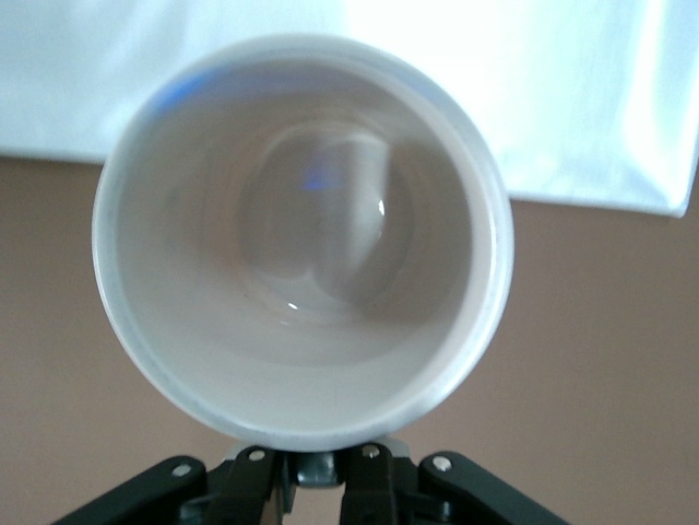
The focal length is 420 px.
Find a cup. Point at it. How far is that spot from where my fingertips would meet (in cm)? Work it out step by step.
Where the fingertips would meet: at (324, 418), depth ≈ 16.4 cm
Cup: at (301, 223), depth ≈ 18.0 cm
Forward = object depth − fingertip depth = 18.0 − 16.4 = 1.6 cm
Right of the fingertips ≈ -1.0 cm
Down from the fingertips ≈ -7.7 cm
Total distance = √(forward² + right² + down²) = √(1.6² + (-1.0)² + (-7.7)²) = 7.9 cm
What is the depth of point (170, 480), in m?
0.104
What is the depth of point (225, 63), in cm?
9.8
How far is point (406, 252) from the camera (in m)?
0.182
